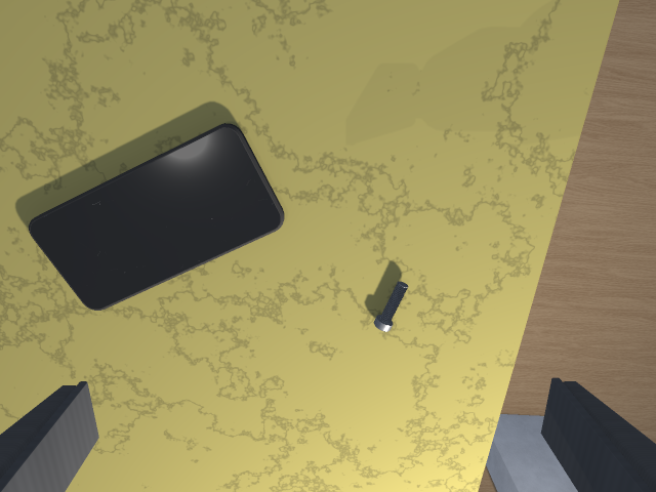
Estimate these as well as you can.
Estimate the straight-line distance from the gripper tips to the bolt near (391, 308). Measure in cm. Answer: 21.6 cm
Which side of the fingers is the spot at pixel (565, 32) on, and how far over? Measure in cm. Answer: right 13.6 cm
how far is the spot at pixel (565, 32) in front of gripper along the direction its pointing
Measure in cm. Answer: 20.0 cm
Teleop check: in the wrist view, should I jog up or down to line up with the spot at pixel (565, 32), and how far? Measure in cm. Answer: up 8.8 cm
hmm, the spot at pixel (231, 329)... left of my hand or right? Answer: left
